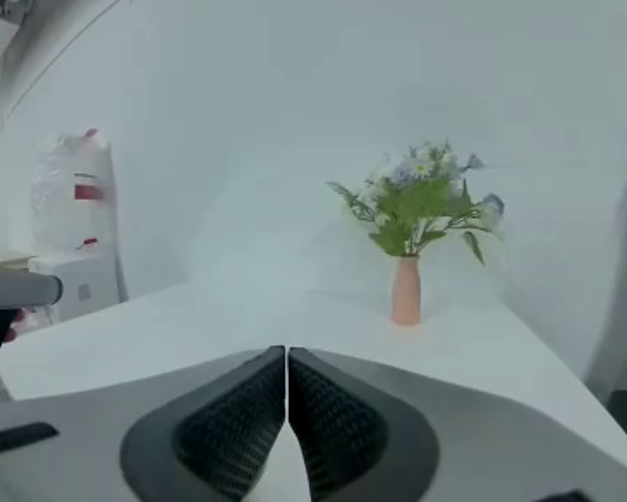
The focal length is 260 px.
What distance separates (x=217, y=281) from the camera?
0.786 m

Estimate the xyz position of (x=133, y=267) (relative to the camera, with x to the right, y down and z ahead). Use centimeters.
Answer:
(-72.2, 7.9, 90.5)

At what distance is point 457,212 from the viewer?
37.4cm

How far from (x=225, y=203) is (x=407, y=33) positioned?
0.690 meters

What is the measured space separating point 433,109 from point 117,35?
1440 millimetres

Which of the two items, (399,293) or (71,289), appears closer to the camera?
(399,293)

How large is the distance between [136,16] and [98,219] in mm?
967

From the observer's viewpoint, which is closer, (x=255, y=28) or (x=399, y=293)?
(x=399, y=293)

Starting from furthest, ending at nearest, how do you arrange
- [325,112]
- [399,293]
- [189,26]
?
1. [189,26]
2. [325,112]
3. [399,293]

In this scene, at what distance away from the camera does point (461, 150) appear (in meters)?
0.538

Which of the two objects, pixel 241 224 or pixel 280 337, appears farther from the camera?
pixel 241 224

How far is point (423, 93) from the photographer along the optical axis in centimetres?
53.8

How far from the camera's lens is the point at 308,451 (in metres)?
0.095

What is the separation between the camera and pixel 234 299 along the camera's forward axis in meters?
0.646

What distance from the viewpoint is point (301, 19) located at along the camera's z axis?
0.581 meters

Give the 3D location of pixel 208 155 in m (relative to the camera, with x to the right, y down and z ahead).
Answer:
(-0.324, -0.295, 0.730)

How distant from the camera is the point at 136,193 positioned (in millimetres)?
848

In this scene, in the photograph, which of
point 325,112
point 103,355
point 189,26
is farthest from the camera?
point 189,26

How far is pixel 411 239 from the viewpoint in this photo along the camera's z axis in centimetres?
45.1

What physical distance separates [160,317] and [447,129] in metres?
0.782

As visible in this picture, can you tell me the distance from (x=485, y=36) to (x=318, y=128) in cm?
49.9

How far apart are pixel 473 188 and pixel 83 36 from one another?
6.871 ft

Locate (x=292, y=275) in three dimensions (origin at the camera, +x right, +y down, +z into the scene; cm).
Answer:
(-5.6, 6.9, 70.8)
